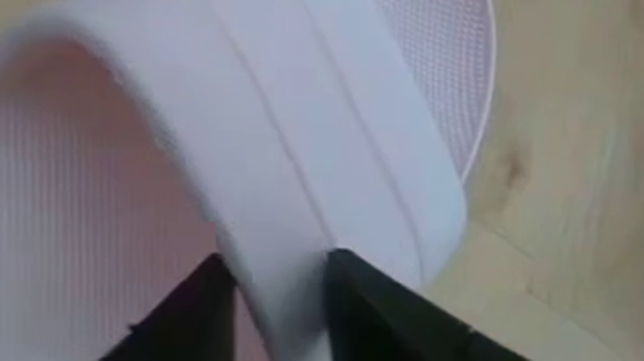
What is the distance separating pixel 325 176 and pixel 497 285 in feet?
0.386

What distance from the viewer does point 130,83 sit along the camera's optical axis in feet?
0.303

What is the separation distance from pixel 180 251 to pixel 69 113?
0.041m

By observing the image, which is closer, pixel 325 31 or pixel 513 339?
pixel 325 31

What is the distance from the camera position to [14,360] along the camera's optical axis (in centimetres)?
12.6

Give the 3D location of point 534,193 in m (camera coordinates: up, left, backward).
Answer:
(-0.004, -0.069, -0.222)

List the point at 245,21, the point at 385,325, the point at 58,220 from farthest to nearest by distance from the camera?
the point at 58,220 > the point at 245,21 > the point at 385,325

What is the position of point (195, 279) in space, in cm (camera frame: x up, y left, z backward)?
(-1.4, 1.9, -8.9)

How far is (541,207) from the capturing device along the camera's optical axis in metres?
0.223

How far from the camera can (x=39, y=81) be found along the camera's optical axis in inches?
4.92

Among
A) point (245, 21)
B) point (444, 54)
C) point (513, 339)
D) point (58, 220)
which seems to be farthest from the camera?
point (513, 339)

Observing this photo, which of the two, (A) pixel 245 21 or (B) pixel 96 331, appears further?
(B) pixel 96 331

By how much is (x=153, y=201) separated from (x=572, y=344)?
15.9 cm

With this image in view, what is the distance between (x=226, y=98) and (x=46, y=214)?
0.058 m

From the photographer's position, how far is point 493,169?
213 mm

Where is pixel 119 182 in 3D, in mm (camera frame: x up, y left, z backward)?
(0, 47, -138)

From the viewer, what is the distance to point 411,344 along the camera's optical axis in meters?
0.073

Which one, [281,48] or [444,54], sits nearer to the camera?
[281,48]

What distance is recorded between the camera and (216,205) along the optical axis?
96 millimetres

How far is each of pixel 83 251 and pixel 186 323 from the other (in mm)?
72

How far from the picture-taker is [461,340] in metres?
0.075

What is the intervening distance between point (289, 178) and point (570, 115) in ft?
0.508

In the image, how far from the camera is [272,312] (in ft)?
0.328
